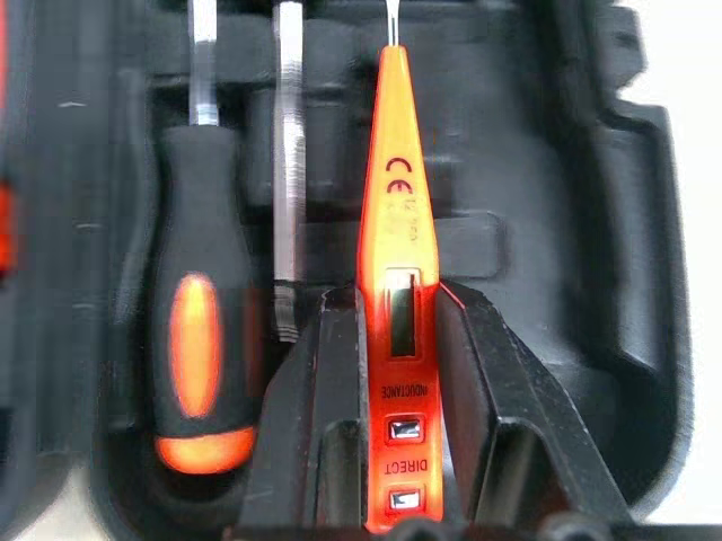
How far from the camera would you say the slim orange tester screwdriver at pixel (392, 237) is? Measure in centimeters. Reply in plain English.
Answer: Roughly 9.1 cm.
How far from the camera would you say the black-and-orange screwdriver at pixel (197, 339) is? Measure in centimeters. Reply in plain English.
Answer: Roughly 9.7 cm.
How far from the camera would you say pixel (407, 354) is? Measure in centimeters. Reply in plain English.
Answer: Roughly 8.9 cm.
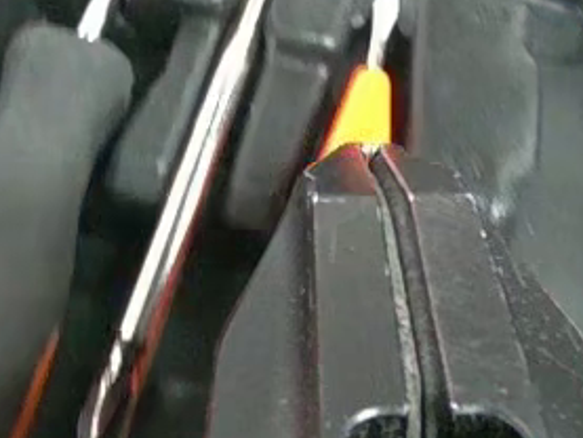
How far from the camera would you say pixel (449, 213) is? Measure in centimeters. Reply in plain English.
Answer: Roughly 9.0 cm.
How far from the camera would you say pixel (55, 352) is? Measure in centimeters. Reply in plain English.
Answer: Roughly 10.7 cm.
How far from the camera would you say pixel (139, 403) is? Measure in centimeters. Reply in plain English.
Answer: Roughly 10.1 cm.
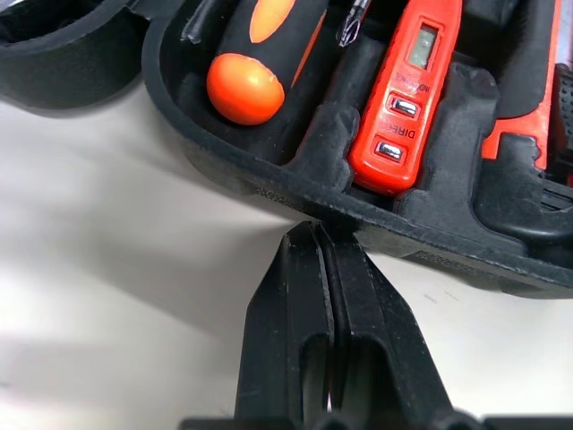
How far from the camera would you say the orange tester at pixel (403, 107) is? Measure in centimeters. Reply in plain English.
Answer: Roughly 9.7 cm.
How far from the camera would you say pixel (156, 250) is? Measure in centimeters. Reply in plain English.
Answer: Roughly 9.8 cm.
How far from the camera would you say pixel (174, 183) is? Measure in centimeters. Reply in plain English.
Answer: Roughly 10.3 cm.
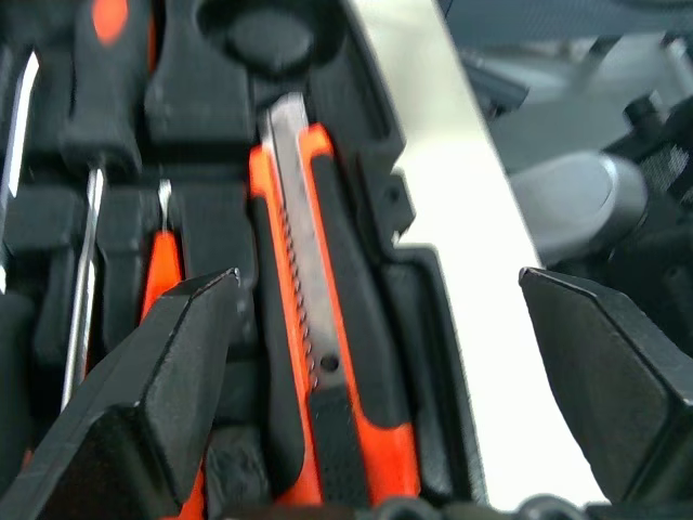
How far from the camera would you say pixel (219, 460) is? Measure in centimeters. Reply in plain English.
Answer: Roughly 10.1 cm.
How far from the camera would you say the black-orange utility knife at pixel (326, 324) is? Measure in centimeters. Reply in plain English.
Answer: Roughly 12.1 cm.
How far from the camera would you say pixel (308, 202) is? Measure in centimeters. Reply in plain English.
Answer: Roughly 13.6 cm.
